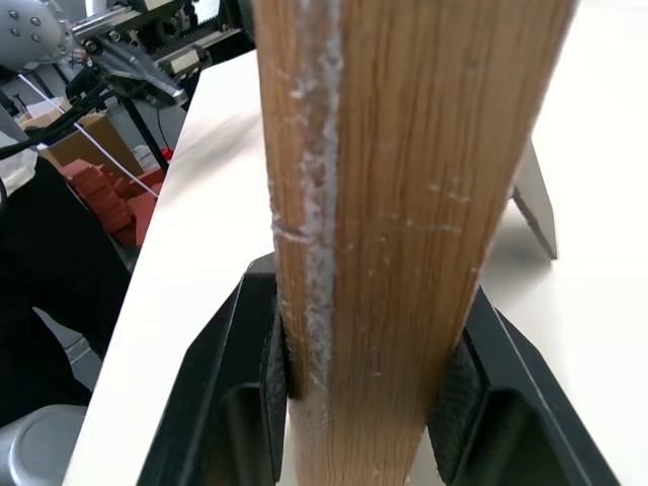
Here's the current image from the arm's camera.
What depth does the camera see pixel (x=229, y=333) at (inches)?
about 2.4 inches
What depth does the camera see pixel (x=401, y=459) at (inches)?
about 3.2 inches
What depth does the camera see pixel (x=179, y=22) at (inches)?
about 8.6 inches
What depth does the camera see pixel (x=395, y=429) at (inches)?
about 2.9 inches
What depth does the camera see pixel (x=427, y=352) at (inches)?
about 2.4 inches
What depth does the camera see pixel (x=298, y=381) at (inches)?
about 2.6 inches
